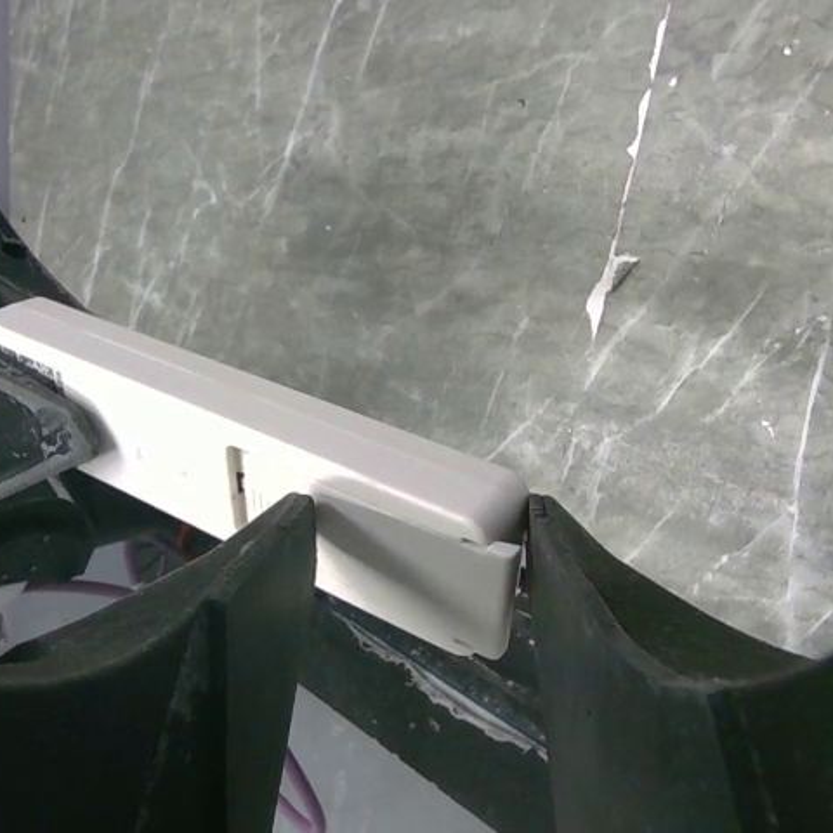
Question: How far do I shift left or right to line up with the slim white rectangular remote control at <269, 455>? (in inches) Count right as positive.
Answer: -1.2

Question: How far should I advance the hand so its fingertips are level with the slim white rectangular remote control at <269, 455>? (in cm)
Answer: 1.0

